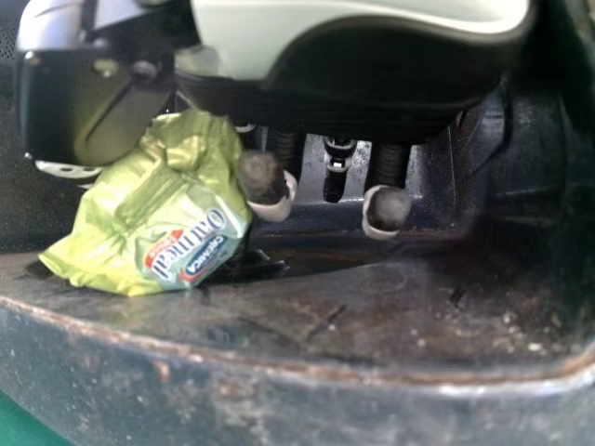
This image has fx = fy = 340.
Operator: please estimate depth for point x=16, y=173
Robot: 8.5 inches
